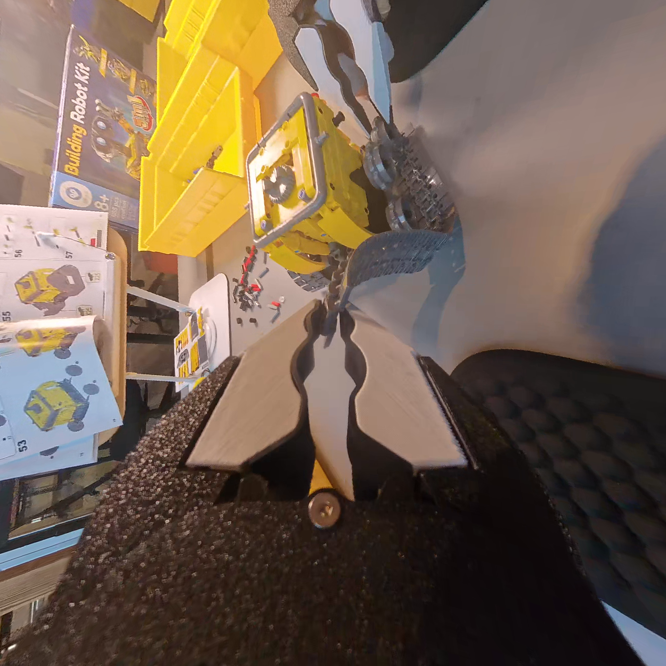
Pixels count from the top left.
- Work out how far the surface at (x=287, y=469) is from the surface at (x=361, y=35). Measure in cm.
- Approximately 30.4 centimetres
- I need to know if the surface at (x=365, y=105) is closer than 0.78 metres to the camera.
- Yes
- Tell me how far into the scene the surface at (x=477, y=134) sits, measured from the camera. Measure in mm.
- Approximately 236 millimetres
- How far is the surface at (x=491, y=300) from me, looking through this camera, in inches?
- Approximately 8.6 inches
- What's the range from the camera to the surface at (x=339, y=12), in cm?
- Approximately 21.6 centimetres
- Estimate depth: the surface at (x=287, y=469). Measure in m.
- Approximately 0.072 metres
